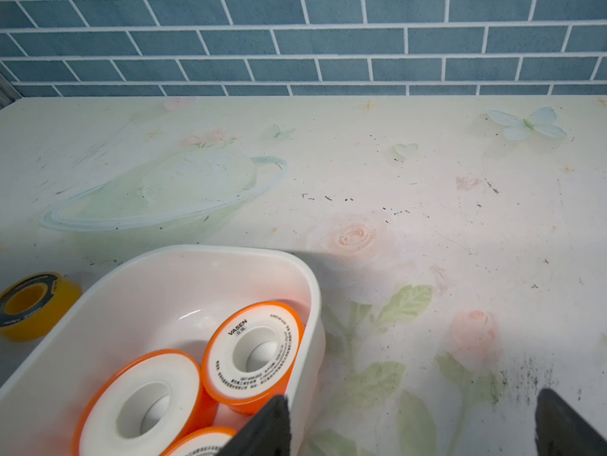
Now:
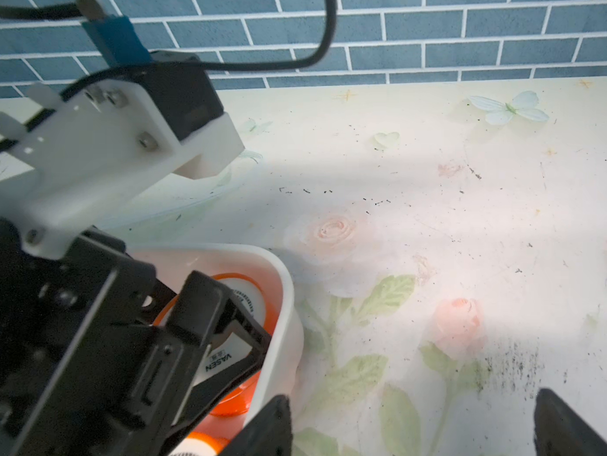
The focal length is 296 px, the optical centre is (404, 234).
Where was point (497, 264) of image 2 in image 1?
[513, 278]
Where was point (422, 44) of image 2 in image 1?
[443, 58]
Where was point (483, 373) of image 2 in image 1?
[499, 385]
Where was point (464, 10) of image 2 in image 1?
[485, 27]
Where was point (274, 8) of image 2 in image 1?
[302, 21]
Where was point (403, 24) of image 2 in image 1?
[425, 39]
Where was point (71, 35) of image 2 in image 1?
[109, 40]
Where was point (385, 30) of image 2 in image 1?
[408, 44]
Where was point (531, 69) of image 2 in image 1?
[549, 85]
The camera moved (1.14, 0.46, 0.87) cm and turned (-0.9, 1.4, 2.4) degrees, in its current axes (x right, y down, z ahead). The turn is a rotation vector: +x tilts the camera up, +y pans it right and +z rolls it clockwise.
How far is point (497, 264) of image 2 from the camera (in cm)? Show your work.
Match in image 1: (513, 278)
Lens distortion: small
With the camera's turn undone = (513, 278) rotated by (0.9, -1.4, -2.4) degrees = (506, 269)
Shift in x = 506 - 497 = 9 px, too small to triangulate
Depth by eye: about 27.2 cm
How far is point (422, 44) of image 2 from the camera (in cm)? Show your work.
Match in image 1: (443, 58)
Lens distortion: small, but non-square pixels can throw off triangulation
Depth by eye: about 48.3 cm
